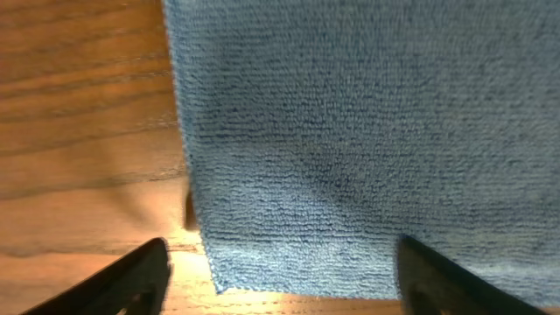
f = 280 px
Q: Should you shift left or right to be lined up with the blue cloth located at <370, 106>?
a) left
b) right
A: b) right
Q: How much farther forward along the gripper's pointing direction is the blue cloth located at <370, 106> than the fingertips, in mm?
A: 14 millimeters
